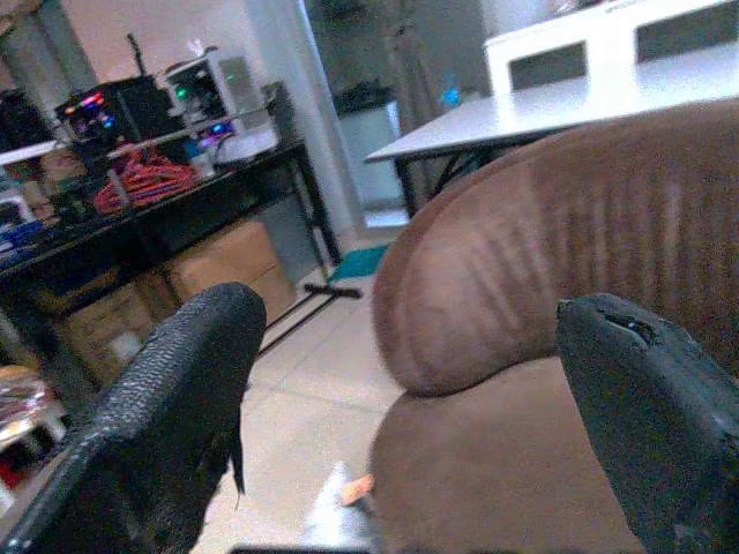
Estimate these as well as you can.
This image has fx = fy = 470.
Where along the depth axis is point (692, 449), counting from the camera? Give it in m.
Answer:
0.061
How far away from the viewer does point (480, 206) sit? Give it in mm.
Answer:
788
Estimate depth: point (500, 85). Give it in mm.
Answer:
1472
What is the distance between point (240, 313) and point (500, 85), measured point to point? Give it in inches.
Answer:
61.8
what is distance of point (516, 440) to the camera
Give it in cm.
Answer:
63.4
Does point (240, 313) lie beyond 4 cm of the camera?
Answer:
yep
